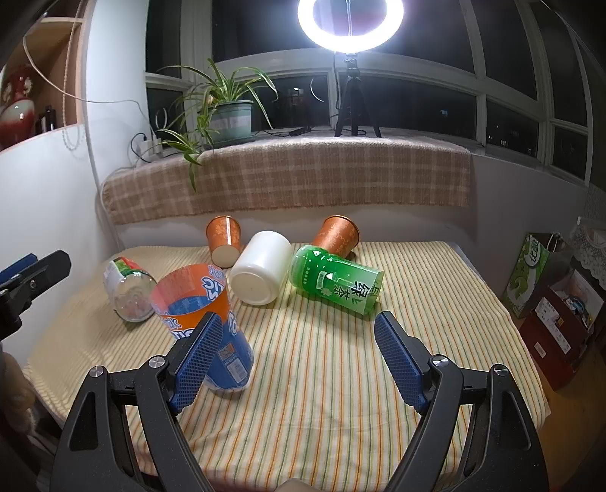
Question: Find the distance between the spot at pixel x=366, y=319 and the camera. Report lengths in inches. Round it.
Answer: 11in

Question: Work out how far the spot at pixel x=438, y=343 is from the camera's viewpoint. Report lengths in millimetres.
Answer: 229mm

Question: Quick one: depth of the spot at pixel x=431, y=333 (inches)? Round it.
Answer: 10in

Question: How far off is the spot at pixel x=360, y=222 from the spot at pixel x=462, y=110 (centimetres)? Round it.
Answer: 118cm

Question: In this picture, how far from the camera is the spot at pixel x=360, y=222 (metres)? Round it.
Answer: 0.48m

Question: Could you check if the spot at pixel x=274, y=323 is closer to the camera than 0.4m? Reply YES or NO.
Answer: YES

